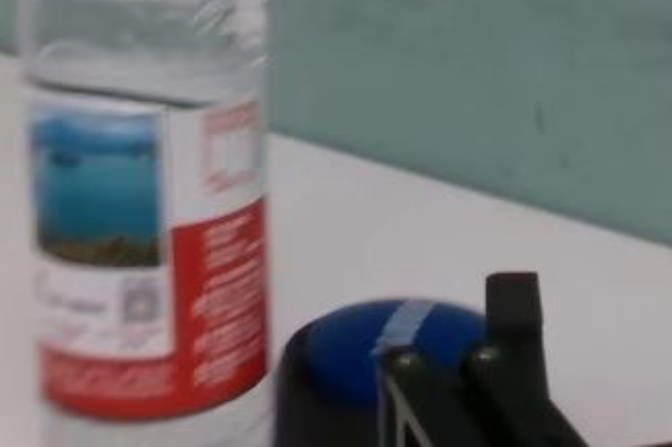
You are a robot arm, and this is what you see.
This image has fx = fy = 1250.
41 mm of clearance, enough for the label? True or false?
false
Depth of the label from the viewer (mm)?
317 mm
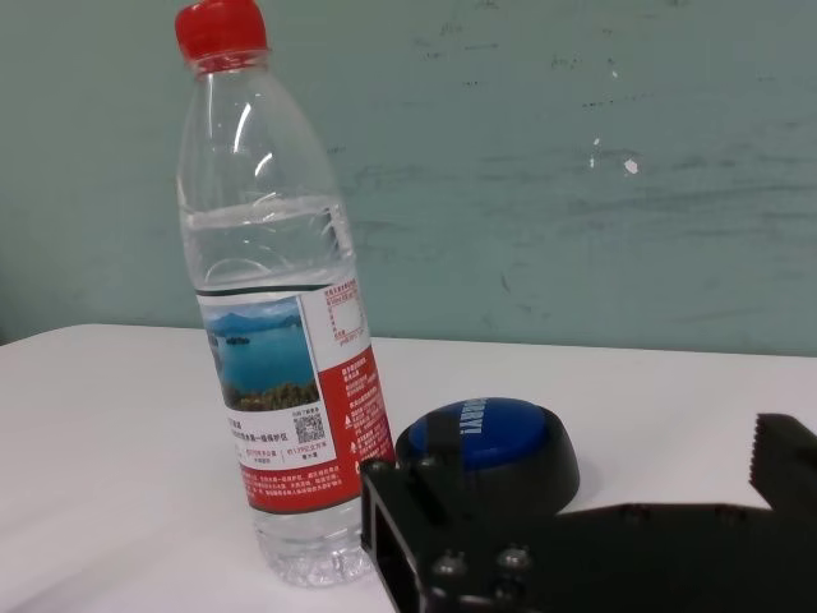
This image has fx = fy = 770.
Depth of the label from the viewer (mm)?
282 mm
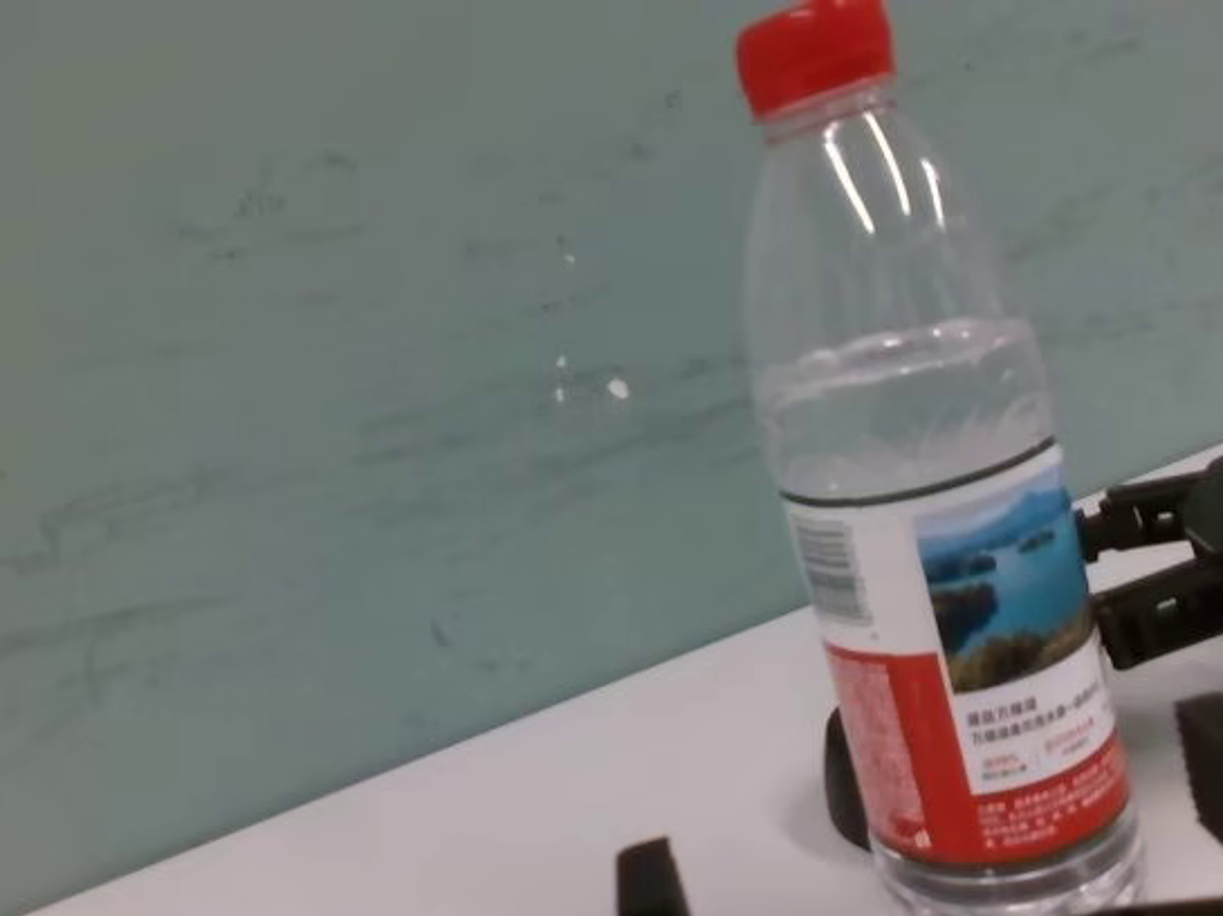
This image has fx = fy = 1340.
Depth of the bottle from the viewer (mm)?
278 mm
